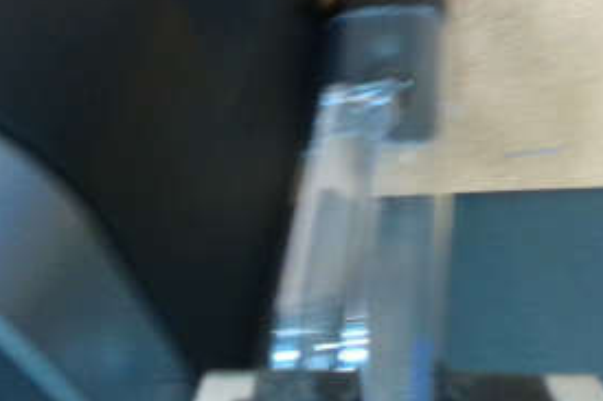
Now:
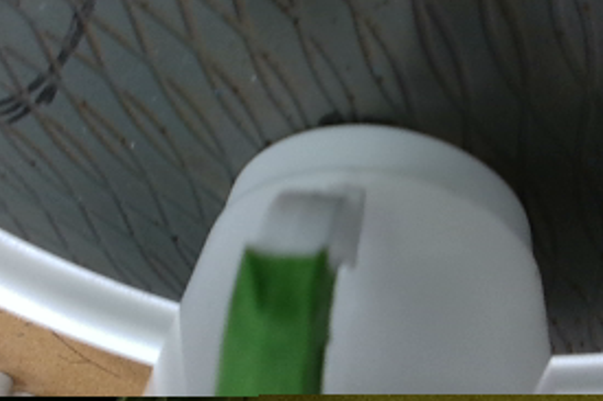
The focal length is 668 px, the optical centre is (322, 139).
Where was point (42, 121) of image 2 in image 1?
out of view
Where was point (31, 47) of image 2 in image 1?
out of view
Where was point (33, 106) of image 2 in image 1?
out of view
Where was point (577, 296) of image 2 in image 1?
out of view
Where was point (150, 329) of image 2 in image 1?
out of view
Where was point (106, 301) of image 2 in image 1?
out of view
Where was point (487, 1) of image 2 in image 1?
out of view
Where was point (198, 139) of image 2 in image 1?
out of view
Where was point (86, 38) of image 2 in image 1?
out of view
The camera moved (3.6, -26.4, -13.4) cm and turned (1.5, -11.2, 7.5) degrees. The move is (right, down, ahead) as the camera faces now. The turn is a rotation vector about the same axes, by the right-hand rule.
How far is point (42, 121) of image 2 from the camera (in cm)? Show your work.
Same point in image 1: out of view, so can't triangulate
Depth by eye ≈ 13.6 cm
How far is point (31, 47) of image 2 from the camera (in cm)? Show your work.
Same point in image 1: out of view, so can't triangulate
Depth by eye ≈ 12.2 cm
